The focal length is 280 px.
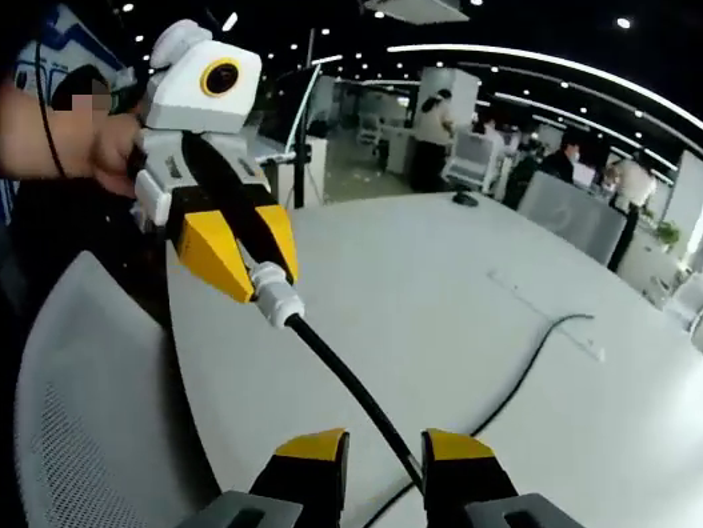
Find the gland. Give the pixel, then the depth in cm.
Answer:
(279, 299), 11.9 cm

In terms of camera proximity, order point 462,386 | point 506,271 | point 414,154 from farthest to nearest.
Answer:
point 414,154 → point 506,271 → point 462,386

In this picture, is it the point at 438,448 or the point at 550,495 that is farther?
the point at 550,495

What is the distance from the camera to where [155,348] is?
1.036 feet

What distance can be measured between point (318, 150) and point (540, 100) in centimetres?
491.4

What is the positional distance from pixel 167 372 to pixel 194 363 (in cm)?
4.9

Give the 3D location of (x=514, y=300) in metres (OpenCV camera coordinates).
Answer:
(0.318, 0.066, 0.485)

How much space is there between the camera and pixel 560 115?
12.007ft

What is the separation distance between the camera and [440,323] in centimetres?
41.4

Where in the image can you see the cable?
[351,382]

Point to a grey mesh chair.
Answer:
(83, 431)

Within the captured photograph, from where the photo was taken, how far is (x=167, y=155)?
5.17 inches

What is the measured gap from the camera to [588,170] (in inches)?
88.37

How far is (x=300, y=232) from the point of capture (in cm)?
62.9

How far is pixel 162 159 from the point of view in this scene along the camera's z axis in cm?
12.6

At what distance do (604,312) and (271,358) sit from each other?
74.3 cm

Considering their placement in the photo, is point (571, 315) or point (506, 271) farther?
point (506, 271)

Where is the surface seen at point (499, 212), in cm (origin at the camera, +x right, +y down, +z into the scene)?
(56.7, -21.3, 98.0)

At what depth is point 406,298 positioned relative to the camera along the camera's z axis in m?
0.459

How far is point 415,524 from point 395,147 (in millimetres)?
4377
